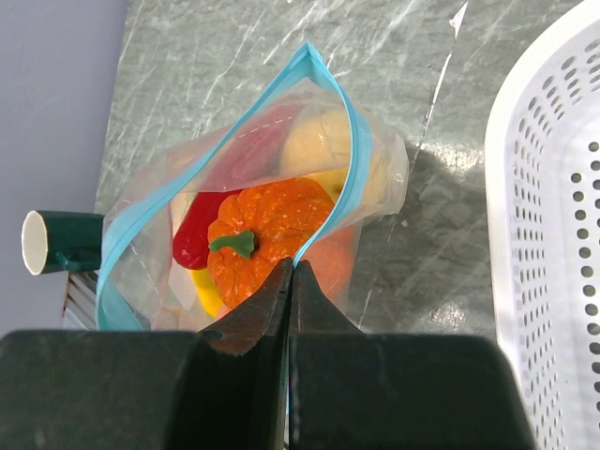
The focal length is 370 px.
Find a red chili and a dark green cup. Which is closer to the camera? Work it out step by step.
Red chili: at (199, 237), depth ~ 21.8 cm
Dark green cup: at (56, 242), depth ~ 45.9 cm
Depths: 21.8 < 45.9
Answer: red chili
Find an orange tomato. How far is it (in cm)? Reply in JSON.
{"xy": [267, 230], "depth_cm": 18.3}
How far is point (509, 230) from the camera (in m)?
0.18
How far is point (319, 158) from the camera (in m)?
0.21
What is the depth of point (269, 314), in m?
0.09
